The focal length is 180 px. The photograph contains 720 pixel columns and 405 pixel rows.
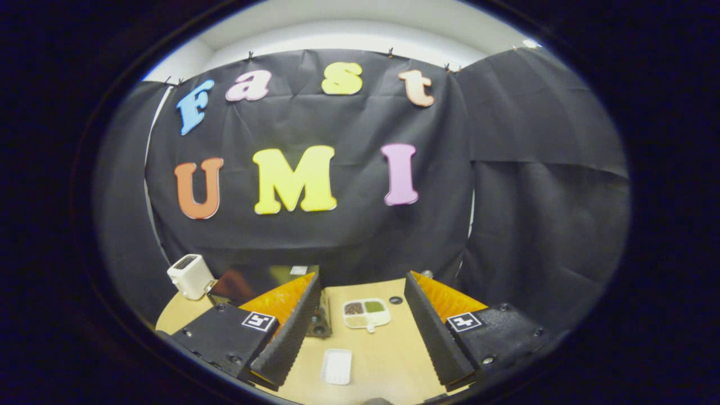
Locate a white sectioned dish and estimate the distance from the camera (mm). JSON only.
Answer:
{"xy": [367, 313], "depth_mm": 524}

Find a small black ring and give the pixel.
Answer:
(395, 300)

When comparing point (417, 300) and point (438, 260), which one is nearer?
point (417, 300)

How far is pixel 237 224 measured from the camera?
0.66 meters

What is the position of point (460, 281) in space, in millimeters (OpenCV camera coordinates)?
(581, 529, 893)

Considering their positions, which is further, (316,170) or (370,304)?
(316,170)

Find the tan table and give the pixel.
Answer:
(388, 360)

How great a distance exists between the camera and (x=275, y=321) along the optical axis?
0.211 ft

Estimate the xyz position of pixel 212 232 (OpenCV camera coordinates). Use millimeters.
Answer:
(-720, 146, 611)

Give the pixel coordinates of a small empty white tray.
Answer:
[336, 365]

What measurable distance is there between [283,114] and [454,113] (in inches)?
34.38

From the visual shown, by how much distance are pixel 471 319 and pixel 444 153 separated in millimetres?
905

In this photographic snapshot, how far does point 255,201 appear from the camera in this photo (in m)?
0.68

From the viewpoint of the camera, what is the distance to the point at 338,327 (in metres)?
0.46

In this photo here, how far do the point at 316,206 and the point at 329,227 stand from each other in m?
0.12

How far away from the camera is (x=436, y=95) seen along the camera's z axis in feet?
2.45

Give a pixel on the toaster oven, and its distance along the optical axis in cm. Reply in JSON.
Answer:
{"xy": [264, 281], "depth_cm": 44.5}

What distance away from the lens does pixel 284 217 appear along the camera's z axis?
0.72 m

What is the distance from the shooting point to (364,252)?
2.636ft

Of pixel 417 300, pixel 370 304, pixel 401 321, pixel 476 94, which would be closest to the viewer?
pixel 417 300

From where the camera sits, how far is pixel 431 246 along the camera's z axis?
2.851 ft

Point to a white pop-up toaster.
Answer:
(190, 275)

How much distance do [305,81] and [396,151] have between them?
1.970 ft
